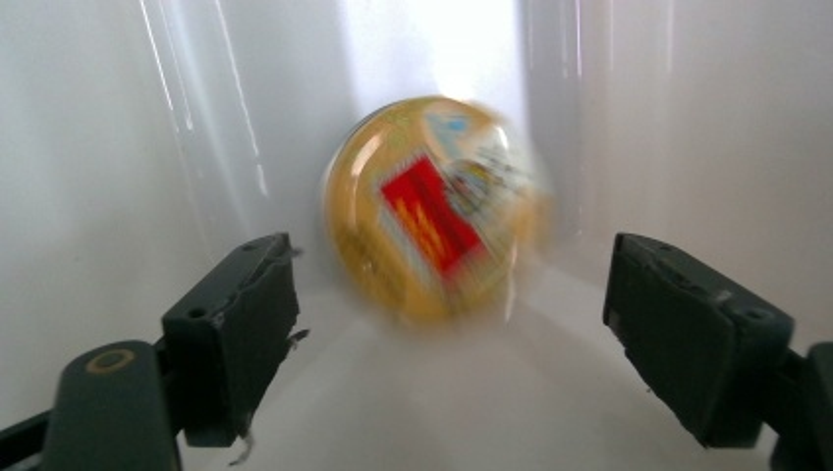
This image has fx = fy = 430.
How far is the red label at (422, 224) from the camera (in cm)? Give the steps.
Real span ≈ 1.8 cm
Endpoints: (409, 235), (448, 206)
Span in the image = √((448 − 409)² + (235 − 206)²) = 49 px
Depth = focal length × real span / span in the image = 430 × 1.8 / 49 = 15.8 cm
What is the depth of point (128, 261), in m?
0.16
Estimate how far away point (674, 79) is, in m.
0.17
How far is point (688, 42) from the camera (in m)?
0.16
